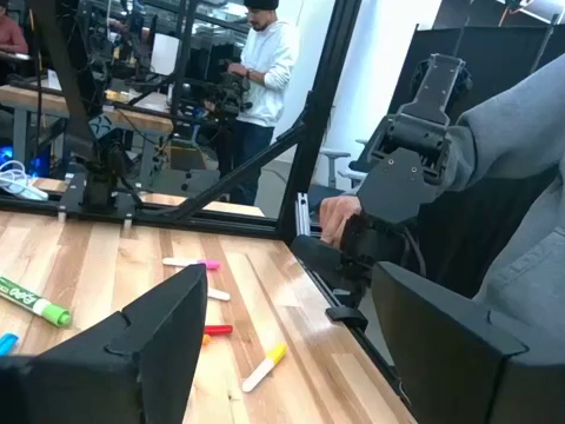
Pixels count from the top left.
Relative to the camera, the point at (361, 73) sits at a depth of 12.6 ft.
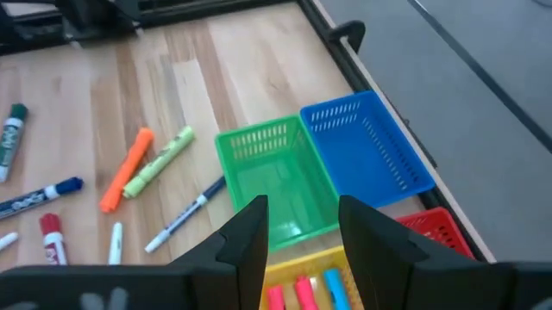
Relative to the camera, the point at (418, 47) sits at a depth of 5.9 ft.
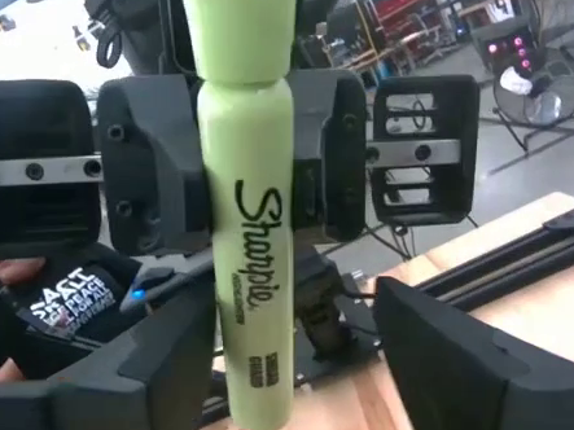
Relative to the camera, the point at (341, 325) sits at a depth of 1.8 ft.
